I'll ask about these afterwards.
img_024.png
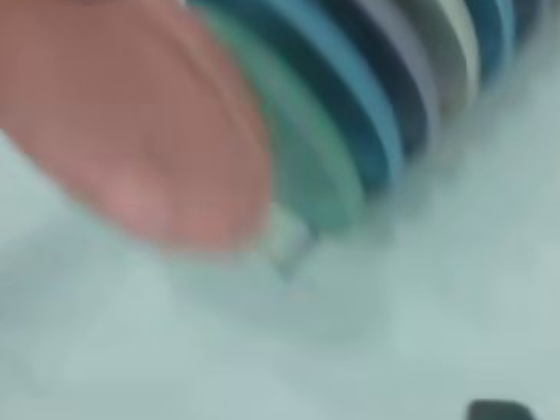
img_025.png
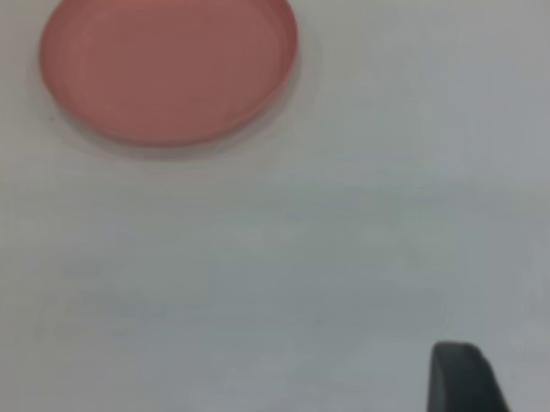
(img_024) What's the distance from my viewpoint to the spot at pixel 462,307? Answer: 0.622 metres.
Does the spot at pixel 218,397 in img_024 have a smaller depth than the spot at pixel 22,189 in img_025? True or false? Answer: False.
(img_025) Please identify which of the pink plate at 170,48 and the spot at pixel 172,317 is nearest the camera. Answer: The spot at pixel 172,317.
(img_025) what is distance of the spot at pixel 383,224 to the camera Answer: 0.495 metres.
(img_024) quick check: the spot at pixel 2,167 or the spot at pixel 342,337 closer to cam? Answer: The spot at pixel 342,337.
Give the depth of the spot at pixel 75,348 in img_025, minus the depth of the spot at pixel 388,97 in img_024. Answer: -0.122 metres.
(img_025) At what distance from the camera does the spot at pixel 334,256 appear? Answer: 0.482 metres.
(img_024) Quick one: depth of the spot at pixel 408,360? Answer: 0.614 metres.
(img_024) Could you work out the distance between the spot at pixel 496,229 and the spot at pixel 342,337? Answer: 0.129 metres.
